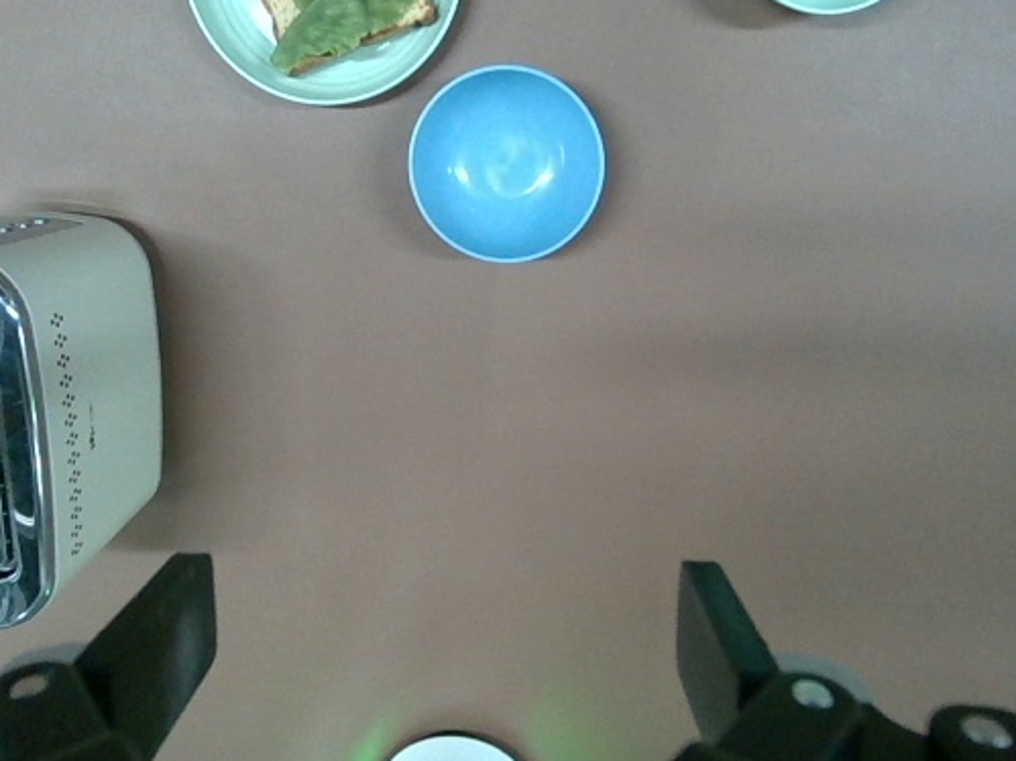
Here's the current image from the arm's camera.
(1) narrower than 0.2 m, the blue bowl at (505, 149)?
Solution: yes
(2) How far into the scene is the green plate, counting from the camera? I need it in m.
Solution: 0.569
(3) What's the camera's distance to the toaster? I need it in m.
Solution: 0.455
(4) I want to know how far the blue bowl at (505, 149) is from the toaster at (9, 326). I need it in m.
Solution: 0.342
